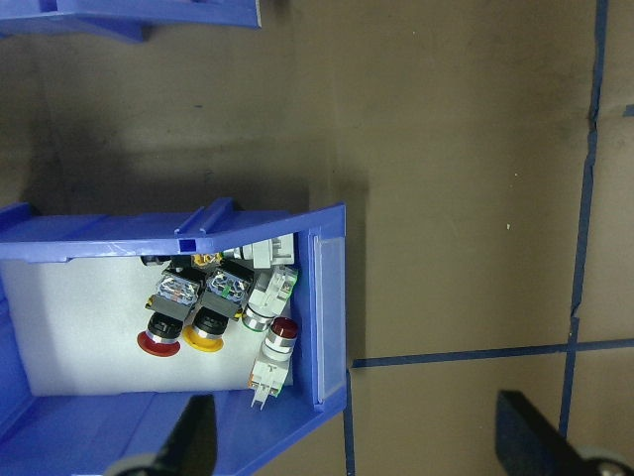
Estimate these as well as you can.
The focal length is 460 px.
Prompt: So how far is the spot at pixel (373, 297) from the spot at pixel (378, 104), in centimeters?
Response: approx. 18.6 cm

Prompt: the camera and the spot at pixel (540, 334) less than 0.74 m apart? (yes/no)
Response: yes

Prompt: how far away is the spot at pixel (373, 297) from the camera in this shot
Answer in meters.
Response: approx. 0.461 m

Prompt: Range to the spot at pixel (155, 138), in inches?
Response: approx. 16.3 in

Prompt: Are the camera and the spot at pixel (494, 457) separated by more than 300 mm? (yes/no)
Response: yes

